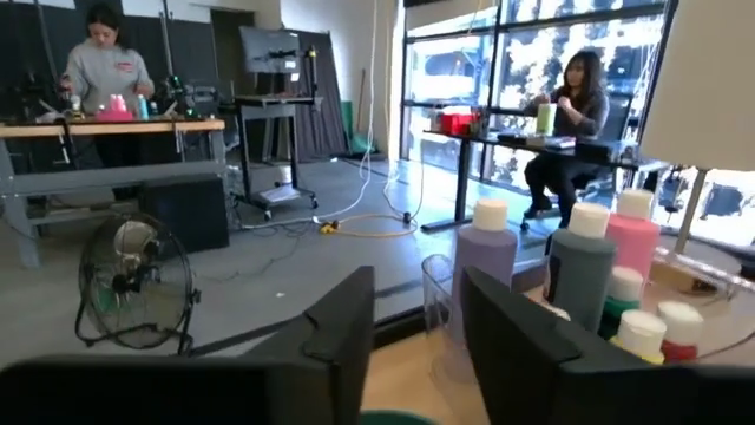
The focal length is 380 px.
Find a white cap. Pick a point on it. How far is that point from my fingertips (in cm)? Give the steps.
Where the fingertips would meet: at (416, 283), depth ≈ 11.0 cm
White cap: at (591, 214), depth ≈ 29.9 cm
Ahead = object depth − fingertip depth = 29.9 − 11.0 = 18.9 cm
Right of the fingertips ≈ 15.6 cm
Down from the fingertips ≈ -2.1 cm
Distance = √(ahead² + right² + down²) = √(18.9² + 15.6² + (-2.1)²) = 24.6 cm
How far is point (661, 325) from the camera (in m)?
0.266
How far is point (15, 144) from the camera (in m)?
2.195
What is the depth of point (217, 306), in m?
1.934
